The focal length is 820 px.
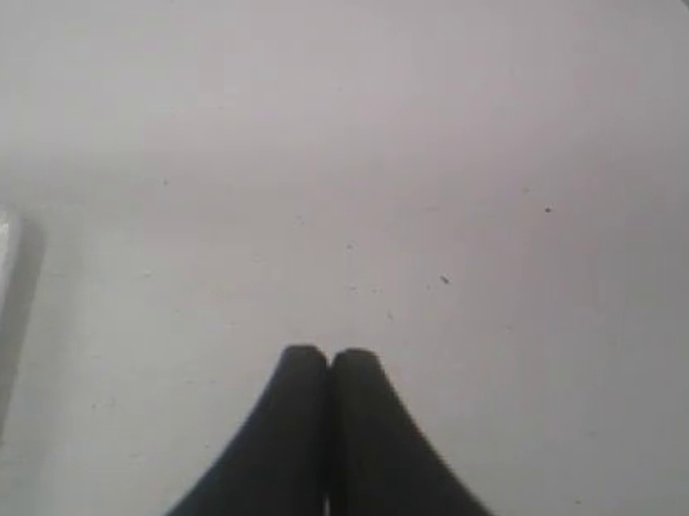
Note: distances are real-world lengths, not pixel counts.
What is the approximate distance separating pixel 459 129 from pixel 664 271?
0.472 feet

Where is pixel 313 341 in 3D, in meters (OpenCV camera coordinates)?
(-0.013, 0.035, 0.347)

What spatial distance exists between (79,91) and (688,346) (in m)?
0.367

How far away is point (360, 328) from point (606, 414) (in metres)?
0.102

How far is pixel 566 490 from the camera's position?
0.299 metres

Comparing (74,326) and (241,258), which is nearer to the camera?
(74,326)

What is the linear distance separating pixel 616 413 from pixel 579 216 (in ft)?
0.406

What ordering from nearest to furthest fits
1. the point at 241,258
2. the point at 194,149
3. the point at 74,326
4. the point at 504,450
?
1. the point at 504,450
2. the point at 74,326
3. the point at 241,258
4. the point at 194,149

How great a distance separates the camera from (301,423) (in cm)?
9.4

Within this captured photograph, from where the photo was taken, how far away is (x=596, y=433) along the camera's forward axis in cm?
31.8

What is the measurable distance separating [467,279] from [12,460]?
0.201 m

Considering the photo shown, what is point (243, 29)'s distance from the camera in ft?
1.866

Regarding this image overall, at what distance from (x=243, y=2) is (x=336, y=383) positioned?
21.39 inches

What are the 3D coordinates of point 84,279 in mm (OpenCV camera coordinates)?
(-117, 10, 372)

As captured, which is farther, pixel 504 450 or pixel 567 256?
pixel 567 256

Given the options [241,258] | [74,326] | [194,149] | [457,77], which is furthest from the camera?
[457,77]

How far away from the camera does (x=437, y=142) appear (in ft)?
1.522

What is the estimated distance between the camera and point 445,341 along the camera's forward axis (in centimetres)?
34.9

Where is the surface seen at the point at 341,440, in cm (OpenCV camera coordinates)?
(0.0, 2.0, 9.4)

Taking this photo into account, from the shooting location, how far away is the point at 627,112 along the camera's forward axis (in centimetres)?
49.6

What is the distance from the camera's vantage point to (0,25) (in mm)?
563

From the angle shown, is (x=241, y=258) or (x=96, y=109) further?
(x=96, y=109)

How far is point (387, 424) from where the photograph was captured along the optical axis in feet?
0.313
